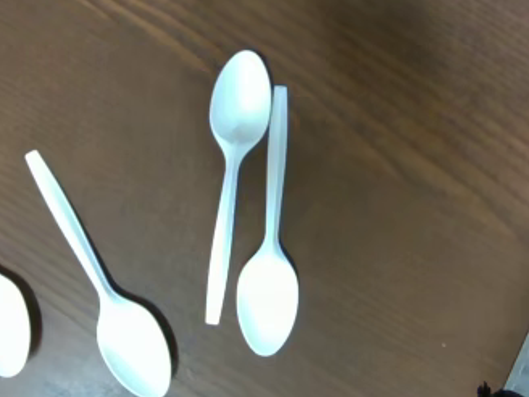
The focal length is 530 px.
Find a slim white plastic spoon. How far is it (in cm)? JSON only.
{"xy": [266, 283], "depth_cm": 31.8}
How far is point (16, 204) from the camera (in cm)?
32.3
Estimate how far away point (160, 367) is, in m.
0.310
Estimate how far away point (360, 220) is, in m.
0.335
